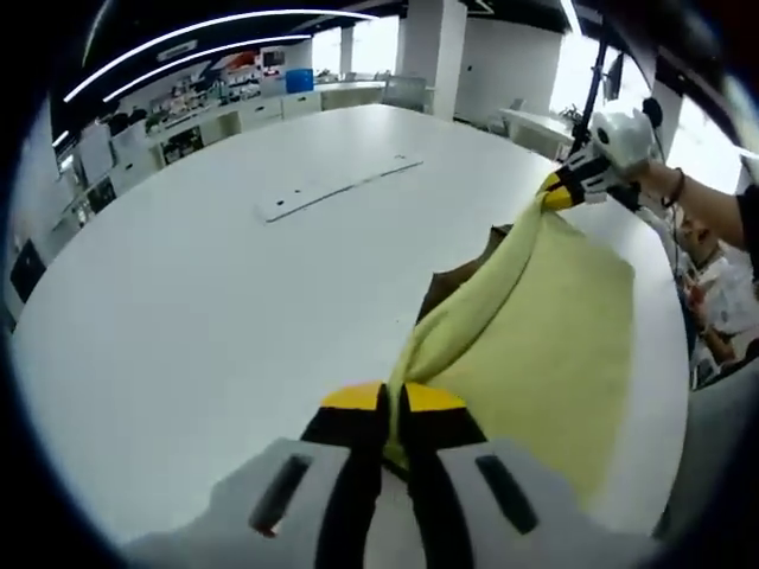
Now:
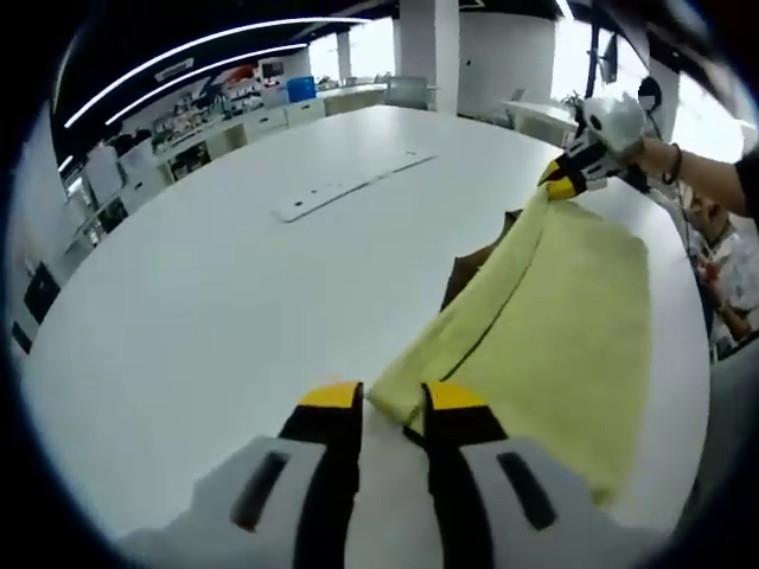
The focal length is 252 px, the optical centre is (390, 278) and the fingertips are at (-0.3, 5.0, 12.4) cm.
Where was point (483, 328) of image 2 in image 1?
[466, 342]
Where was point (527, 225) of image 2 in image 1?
[518, 239]
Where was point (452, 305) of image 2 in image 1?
[430, 318]
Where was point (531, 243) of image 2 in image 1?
[522, 258]
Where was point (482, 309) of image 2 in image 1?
[466, 323]
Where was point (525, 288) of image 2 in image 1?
[513, 304]
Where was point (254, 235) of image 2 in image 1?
[235, 232]
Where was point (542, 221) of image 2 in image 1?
[533, 235]
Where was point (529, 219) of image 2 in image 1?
[520, 233]
